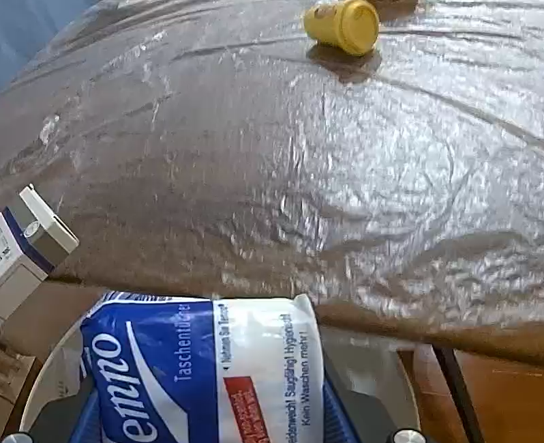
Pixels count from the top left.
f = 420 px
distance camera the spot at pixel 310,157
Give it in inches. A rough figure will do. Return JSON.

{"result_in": 7}

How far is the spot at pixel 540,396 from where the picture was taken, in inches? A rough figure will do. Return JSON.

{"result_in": 31}

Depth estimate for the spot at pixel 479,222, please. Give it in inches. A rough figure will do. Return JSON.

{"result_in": 6}

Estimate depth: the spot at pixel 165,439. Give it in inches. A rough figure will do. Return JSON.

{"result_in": 3}

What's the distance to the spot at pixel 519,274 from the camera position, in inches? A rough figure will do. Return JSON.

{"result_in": 5}

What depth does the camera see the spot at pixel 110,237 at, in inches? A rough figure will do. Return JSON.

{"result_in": 7}

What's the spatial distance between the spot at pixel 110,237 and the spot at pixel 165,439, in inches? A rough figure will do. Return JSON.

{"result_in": 5}

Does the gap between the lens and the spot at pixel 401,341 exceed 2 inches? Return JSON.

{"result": true}

